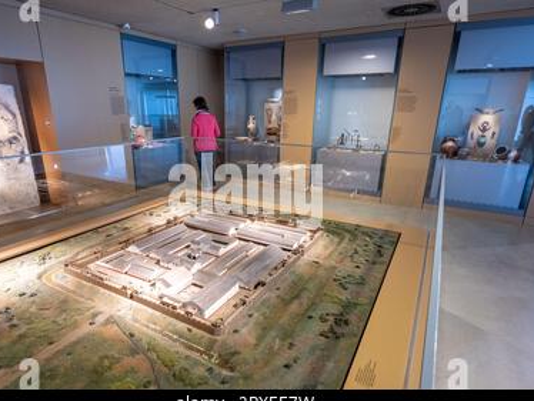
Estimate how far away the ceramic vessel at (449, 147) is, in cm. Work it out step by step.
Endpoints: (450, 136), (450, 158)
Physical size: about 30.9 cm
Size in pixels = 158 - 136 = 22 px
Focal length: about 320 px
Depth = focal length * physical size / size in pixels = 320 * 30.9 / 22 = 449.5 cm
